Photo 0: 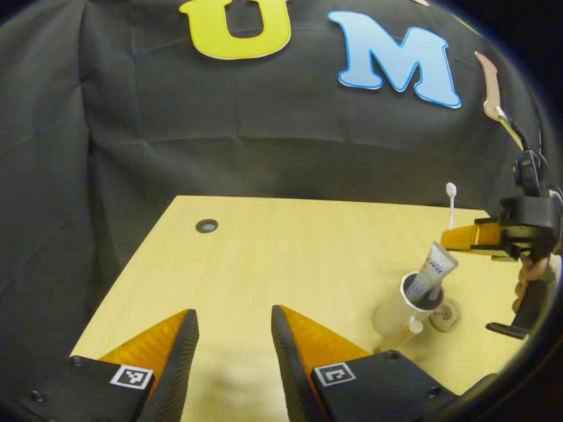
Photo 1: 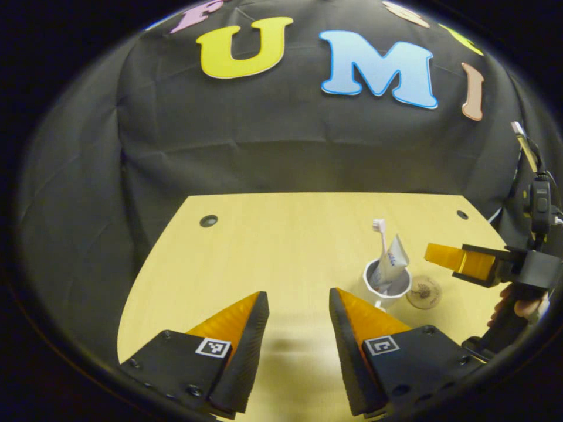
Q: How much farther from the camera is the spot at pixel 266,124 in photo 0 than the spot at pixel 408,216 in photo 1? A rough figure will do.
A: 9 centimeters
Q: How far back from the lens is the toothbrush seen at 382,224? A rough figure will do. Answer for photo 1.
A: 22 centimeters
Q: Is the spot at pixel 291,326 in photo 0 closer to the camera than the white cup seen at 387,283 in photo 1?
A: Yes
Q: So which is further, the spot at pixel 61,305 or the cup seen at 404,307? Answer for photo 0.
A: The spot at pixel 61,305
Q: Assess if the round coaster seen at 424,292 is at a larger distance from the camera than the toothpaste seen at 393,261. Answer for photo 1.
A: Yes
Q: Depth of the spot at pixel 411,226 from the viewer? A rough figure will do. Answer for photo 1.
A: 45 centimeters
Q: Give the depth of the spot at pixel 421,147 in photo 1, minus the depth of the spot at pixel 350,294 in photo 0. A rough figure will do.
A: 12 centimeters
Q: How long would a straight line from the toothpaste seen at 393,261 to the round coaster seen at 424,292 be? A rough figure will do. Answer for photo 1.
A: 23 centimeters
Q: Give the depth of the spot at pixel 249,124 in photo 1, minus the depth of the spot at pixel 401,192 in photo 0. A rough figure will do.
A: -15 centimeters
